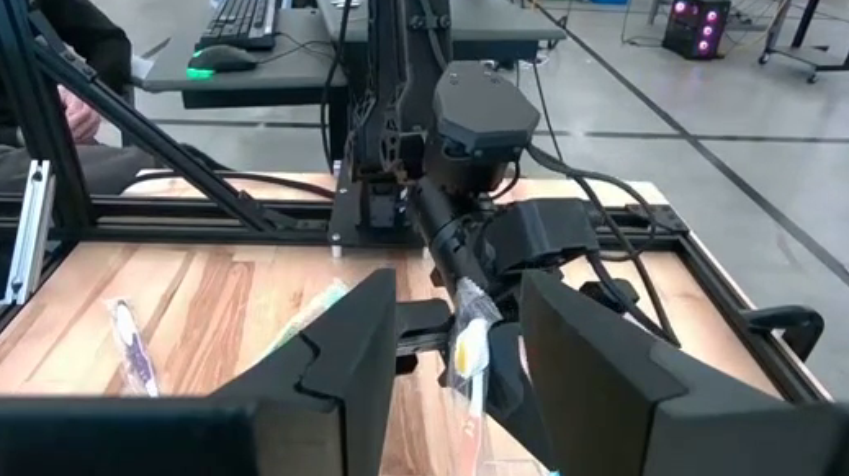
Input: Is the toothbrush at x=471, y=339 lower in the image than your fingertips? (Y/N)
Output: Y.
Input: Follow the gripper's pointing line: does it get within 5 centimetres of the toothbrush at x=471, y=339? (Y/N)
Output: N.
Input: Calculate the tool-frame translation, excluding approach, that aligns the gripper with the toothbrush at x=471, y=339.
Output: Right by 22 millimetres, down by 110 millimetres.
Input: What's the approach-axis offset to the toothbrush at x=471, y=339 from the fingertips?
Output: Approx. 139 millimetres.
